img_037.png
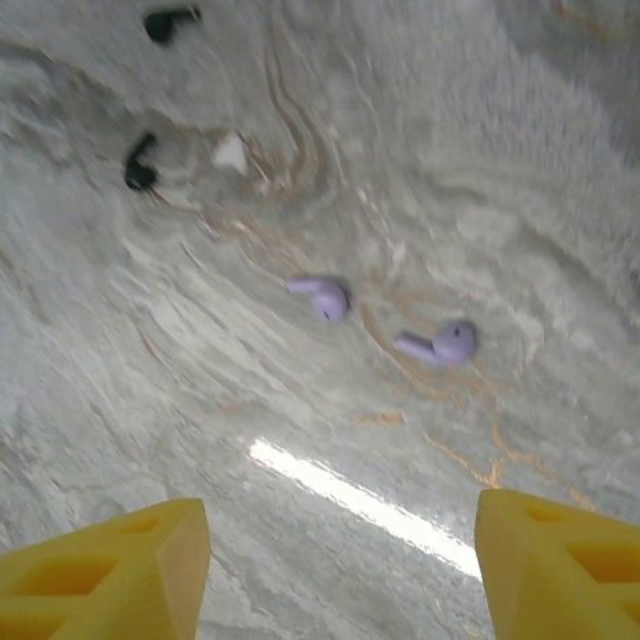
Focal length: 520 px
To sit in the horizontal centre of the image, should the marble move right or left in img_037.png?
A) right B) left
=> B
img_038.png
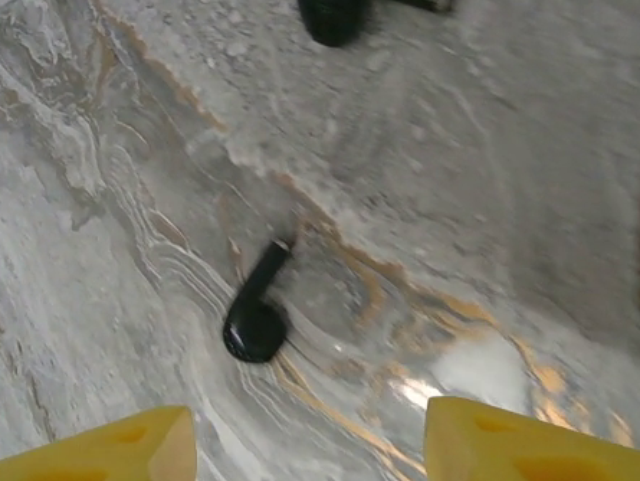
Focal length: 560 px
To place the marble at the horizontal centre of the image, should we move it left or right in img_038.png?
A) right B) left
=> A
